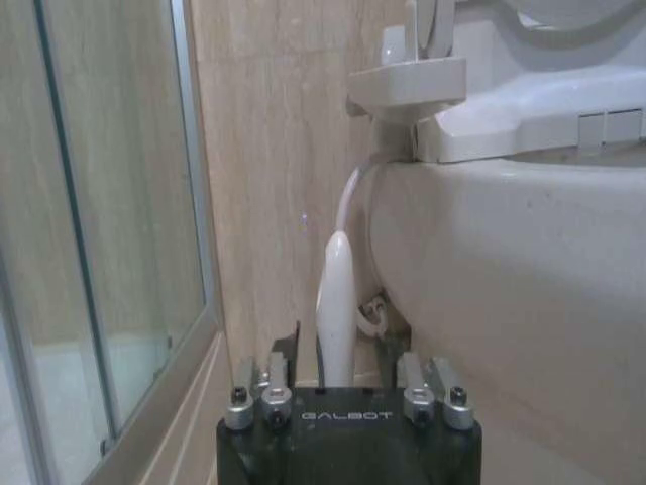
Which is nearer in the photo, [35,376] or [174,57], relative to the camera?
[35,376]

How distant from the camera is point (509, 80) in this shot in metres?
0.408

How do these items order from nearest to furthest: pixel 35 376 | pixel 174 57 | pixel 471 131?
1. pixel 35 376
2. pixel 471 131
3. pixel 174 57

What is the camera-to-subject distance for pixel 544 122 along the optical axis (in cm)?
37.6

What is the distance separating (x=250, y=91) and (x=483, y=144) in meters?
0.483

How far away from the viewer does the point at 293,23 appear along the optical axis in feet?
2.217

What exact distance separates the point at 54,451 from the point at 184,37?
56.2 centimetres

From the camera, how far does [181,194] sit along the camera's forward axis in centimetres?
64.4

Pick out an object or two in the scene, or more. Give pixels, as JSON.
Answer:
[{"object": "white brush handle", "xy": [335, 298]}]

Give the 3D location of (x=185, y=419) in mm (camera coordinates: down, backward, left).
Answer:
(211, -536, 227)

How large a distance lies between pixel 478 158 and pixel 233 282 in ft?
1.689

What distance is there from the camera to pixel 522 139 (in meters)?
0.376

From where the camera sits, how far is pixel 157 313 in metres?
0.545

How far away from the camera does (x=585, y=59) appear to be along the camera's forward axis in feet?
1.365

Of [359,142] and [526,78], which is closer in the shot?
[526,78]

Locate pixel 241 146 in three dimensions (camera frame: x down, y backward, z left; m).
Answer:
(-0.159, -0.686, 0.172)

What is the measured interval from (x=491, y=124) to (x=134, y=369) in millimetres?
514

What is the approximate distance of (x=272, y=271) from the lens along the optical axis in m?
0.706
